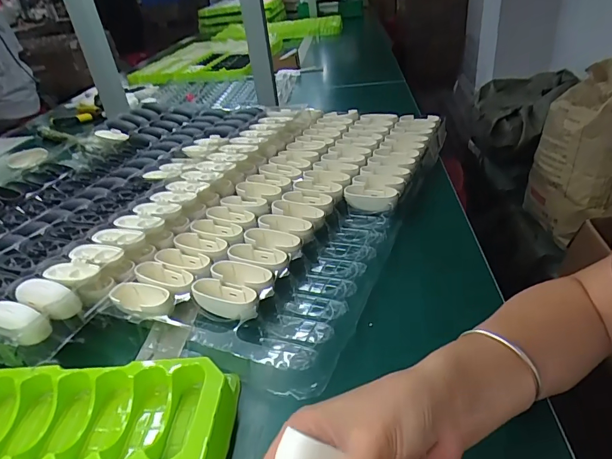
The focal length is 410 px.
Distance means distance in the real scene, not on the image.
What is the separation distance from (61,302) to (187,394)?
0.152 metres

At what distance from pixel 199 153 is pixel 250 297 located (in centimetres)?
35.8

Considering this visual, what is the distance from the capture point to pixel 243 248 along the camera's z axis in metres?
0.461

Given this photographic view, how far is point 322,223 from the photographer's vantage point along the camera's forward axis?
499 mm

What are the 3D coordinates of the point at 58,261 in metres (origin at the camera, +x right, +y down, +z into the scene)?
(-0.257, 0.034, 0.445)

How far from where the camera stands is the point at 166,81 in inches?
51.64

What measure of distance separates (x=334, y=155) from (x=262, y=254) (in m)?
0.248

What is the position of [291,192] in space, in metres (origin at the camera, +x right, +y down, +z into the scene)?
(-0.018, -0.050, 0.553)

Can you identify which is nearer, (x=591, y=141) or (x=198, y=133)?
(x=198, y=133)

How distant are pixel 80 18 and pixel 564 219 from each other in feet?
4.430

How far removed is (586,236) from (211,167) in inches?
37.33

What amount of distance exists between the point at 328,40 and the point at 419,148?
140.0 cm

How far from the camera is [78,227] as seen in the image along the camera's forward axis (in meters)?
0.514

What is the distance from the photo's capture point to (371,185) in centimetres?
54.4

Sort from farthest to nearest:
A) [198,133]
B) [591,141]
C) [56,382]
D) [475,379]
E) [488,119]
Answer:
[488,119], [591,141], [198,133], [56,382], [475,379]

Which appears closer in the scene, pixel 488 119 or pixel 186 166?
pixel 186 166

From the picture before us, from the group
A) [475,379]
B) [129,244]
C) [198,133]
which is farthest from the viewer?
[198,133]

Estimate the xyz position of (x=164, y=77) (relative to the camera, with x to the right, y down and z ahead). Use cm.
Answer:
(-44.0, -47.5, 131.5)

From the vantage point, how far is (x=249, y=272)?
0.434m

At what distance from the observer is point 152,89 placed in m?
1.169

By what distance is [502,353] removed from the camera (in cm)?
25.1

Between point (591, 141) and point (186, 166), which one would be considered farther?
point (591, 141)

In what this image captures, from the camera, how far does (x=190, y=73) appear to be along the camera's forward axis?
1319mm
